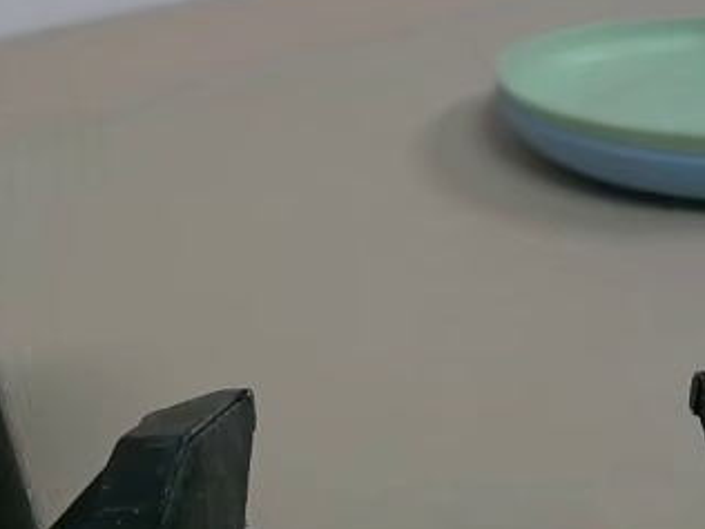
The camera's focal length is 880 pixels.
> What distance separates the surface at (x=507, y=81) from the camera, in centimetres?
Approximately 39.2cm.
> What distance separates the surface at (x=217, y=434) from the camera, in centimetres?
Approximately 8.5cm.
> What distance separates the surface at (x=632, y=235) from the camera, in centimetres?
Approximately 31.1cm.
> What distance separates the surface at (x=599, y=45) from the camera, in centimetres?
Approximately 44.2cm.
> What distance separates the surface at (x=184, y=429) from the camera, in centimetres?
Approximately 8.1cm.
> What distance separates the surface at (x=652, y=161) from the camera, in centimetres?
Approximately 31.6cm.
